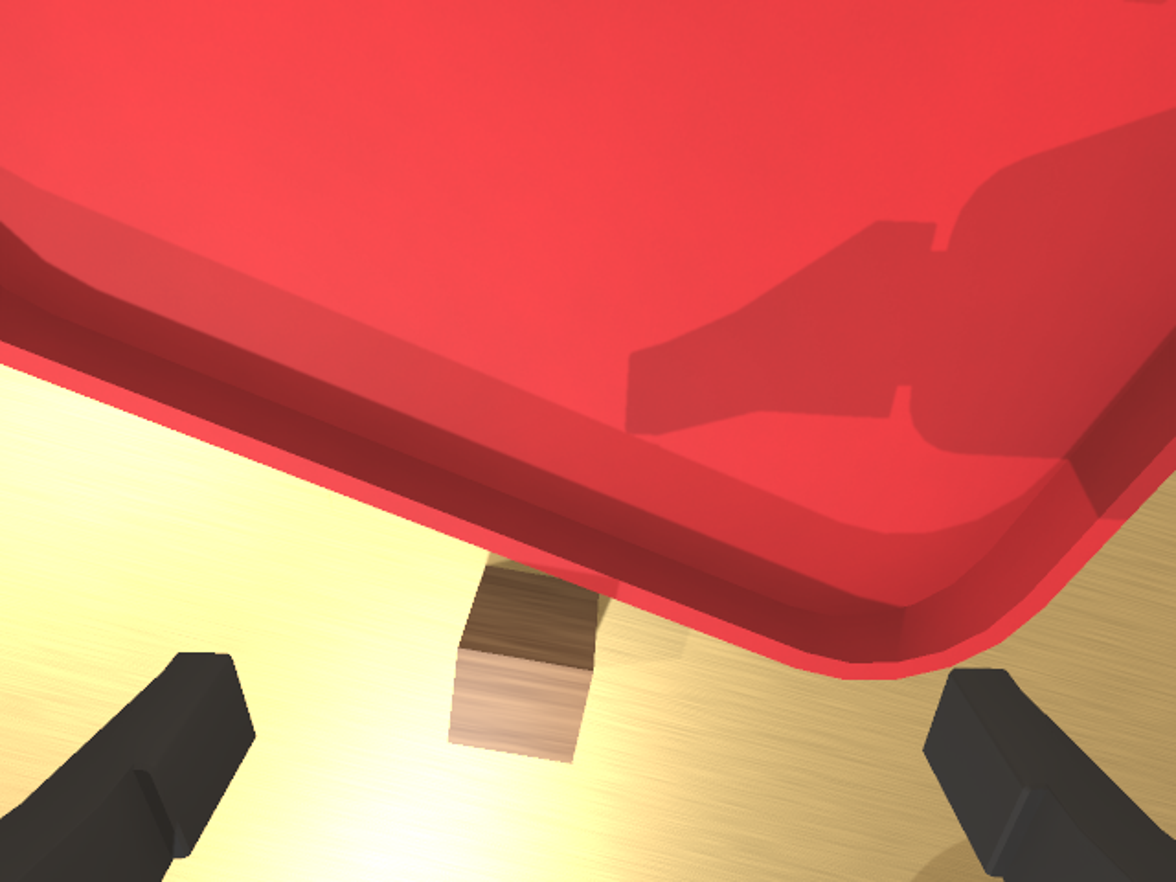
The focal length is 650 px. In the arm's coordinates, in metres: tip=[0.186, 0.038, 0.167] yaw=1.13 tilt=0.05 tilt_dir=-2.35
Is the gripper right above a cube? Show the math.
Cube: pixel (524, 666)
Going straight down, the gripper lands at: (604, 481)
Offset right in the picture ≈ -0.017 m
Offset up in the picture ≈ -0.035 m
Picture right, in the arm's axes = (cos(yaw), sin(yaw)) = (cos(1.13), sin(1.13)) = (0.427, 0.904)
Picture up, in the arm's axes = (-sin(yaw), cos(yaw)) = (-0.904, 0.427)
Move = offset right × picture right + offset up × picture up = -0.017 × (0.427, 0.904) + (-0.035) × (-0.904, 0.427) = (0.024, -0.030) m
Target = tip + move = (0.186, 0.038) + (0.024, -0.030) = (0.210, 0.008) m
Distance to move = √(0.024² + (-0.030)²) = 0.038 m
Lined up (within 0.02 m)? 0.038 ≥ 0.02, so no
